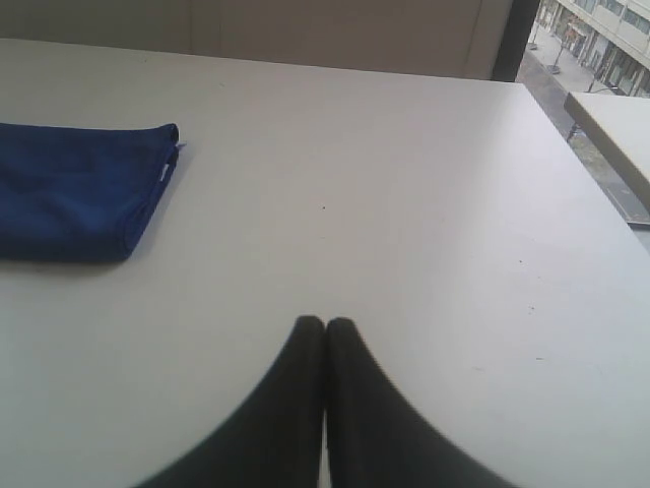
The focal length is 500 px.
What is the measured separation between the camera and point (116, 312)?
0.324 m

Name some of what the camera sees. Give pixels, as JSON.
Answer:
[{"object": "window", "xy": [613, 6]}]

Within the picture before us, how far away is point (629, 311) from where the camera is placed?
1.180ft

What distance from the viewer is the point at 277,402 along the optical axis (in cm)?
7.9

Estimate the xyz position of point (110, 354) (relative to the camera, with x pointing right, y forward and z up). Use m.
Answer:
(-0.126, 0.298, -0.078)

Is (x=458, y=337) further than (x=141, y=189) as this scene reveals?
No

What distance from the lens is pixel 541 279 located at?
14.99 inches

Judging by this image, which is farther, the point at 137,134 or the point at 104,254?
the point at 137,134

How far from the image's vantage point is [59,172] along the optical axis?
1.404ft

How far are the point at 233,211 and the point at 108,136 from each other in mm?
153

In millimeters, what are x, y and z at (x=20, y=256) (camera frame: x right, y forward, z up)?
(-213, 355, -24)

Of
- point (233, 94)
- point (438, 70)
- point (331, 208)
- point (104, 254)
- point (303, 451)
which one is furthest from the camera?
point (438, 70)

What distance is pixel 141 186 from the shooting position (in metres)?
0.416

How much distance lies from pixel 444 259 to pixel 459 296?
0.039 metres

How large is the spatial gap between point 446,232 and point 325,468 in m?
0.336

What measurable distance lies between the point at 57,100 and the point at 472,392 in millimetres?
520

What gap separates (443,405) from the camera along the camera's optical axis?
287 mm

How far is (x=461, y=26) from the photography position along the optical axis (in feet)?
2.839
